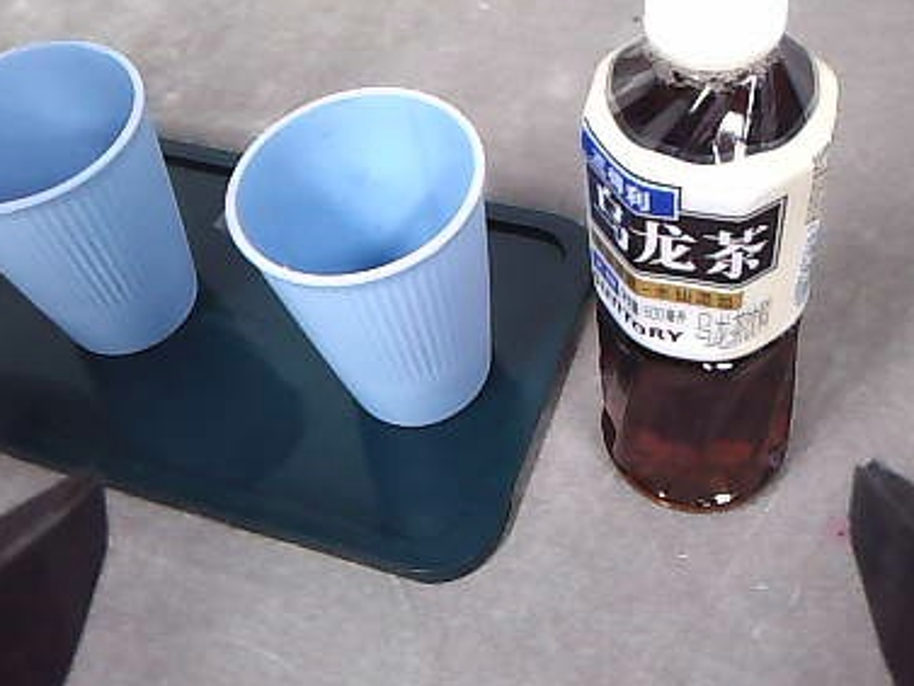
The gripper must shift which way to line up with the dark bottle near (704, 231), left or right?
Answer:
It's right for the dark bottle near (704, 231).
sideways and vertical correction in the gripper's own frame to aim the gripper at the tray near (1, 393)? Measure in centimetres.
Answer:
Move 19.0 cm left and 14.3 cm down.
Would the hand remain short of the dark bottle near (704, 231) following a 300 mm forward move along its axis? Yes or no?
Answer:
no
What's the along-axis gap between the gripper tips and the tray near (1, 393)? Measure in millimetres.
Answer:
Still 282 mm.
